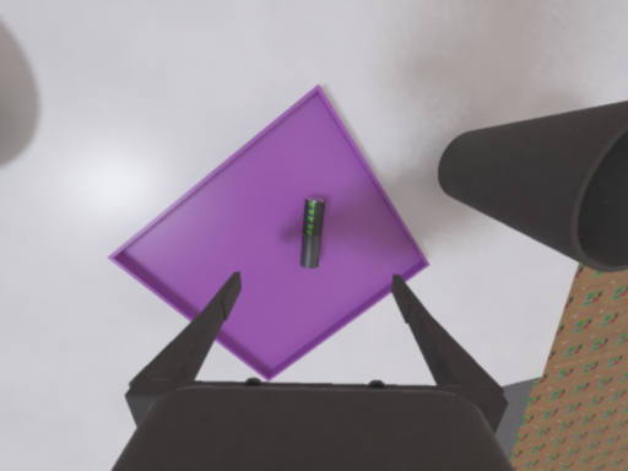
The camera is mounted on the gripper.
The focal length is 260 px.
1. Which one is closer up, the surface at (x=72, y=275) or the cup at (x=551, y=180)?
cup at (x=551, y=180)
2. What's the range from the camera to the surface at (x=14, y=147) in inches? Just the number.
5.8
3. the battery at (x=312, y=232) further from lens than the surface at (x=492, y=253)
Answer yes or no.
No.
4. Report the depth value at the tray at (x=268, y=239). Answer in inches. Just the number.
7.5
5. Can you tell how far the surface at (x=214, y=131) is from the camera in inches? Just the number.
6.4
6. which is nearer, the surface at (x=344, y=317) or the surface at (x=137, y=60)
surface at (x=137, y=60)
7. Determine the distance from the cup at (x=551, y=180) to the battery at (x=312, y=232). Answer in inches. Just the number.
4.9
